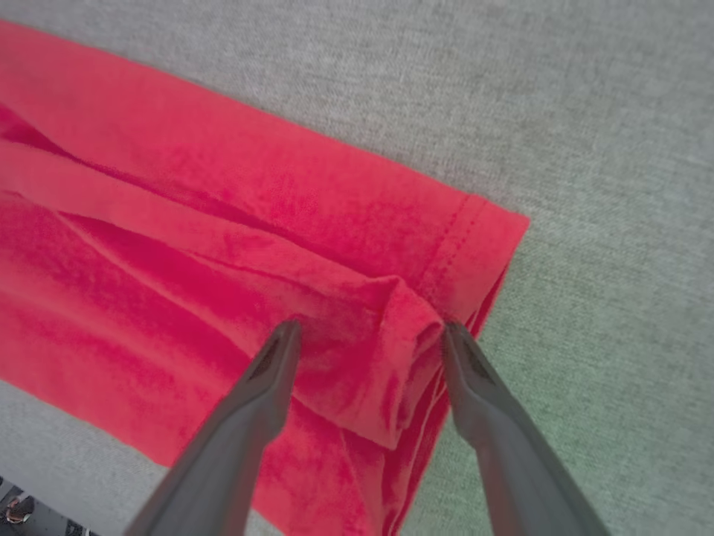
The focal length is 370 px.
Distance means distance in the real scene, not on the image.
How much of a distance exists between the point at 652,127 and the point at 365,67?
3.18 inches

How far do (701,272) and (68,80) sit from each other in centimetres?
20.1

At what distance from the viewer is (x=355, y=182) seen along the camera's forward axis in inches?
4.08

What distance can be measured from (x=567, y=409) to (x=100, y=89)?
0.17m

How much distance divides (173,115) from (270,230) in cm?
4.8

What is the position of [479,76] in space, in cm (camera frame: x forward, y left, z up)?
(10.2, -3.4, 5.4)

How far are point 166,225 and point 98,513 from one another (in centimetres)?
13.8

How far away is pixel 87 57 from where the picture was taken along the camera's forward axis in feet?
0.39

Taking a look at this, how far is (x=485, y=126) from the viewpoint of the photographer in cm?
10.2

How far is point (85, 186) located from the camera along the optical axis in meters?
0.12

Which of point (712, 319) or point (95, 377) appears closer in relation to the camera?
point (712, 319)

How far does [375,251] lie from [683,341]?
8.7 cm

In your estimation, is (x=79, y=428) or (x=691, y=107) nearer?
(x=691, y=107)

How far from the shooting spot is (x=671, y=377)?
0.10 metres

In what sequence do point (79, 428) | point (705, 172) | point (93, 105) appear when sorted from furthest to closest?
1. point (79, 428)
2. point (93, 105)
3. point (705, 172)

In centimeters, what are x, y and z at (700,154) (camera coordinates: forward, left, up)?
(9.4, -9.2, 3.0)

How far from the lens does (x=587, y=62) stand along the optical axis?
9.7cm

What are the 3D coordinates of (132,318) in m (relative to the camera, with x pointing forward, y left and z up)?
(0.124, 0.075, -0.017)

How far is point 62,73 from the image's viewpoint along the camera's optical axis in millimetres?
121

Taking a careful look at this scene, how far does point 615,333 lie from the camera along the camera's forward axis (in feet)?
0.32

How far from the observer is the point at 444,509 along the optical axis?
0.11 metres

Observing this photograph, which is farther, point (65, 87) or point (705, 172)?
point (65, 87)

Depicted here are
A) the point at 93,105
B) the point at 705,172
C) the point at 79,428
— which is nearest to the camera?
the point at 705,172
